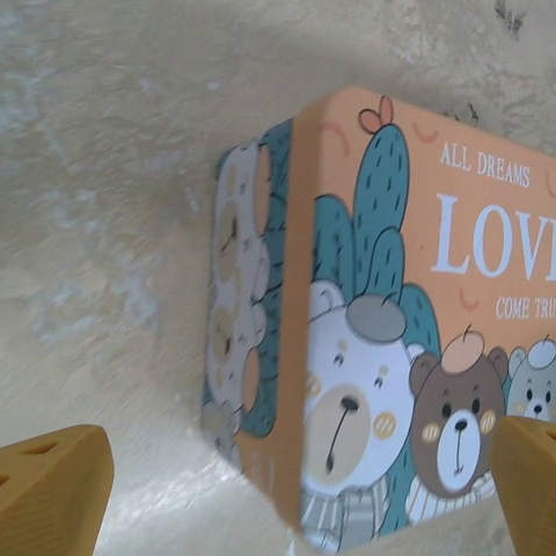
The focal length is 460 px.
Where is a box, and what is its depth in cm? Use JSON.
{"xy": [411, 289], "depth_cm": 13.8}
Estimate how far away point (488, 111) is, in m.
0.274
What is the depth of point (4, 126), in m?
0.141
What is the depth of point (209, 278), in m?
0.180
